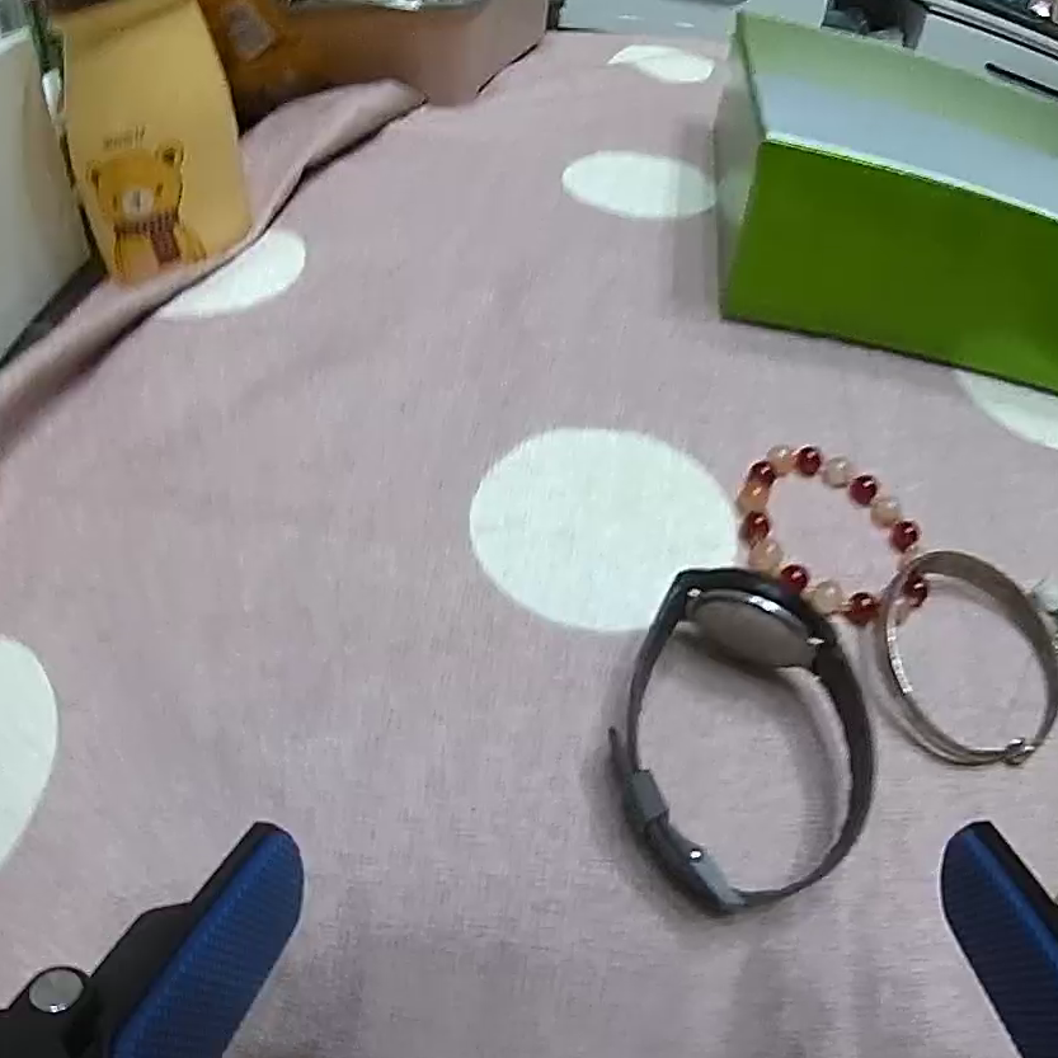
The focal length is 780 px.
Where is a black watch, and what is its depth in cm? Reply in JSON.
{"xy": [756, 621], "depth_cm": 17.0}
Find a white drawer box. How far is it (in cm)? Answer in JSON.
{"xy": [968, 48], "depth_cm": 137.7}
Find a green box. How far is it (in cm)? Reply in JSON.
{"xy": [911, 203], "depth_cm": 21.7}
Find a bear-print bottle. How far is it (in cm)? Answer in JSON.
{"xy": [149, 117], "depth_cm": 20.3}
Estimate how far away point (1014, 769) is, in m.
0.181
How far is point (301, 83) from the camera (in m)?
0.324
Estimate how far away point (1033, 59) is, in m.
1.353
